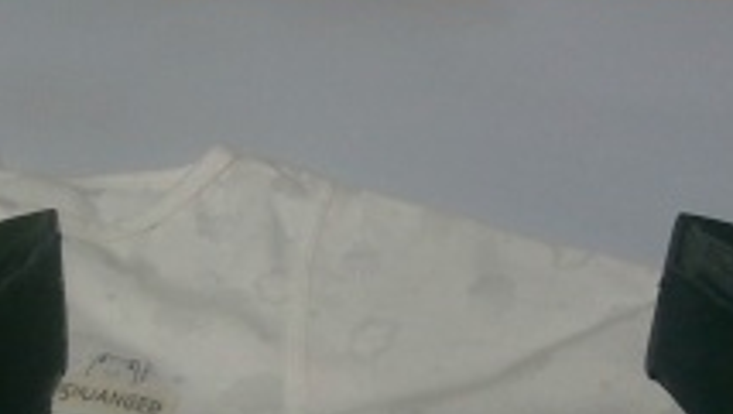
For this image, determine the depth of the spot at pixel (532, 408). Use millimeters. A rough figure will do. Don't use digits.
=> two hundred one millimetres
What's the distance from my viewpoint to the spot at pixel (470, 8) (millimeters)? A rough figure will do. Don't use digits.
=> three hundred seventy-two millimetres
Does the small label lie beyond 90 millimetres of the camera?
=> yep
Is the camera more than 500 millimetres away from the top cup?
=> not found
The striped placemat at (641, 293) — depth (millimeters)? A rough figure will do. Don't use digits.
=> not found
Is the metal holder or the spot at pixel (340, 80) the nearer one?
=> no metal holder in view
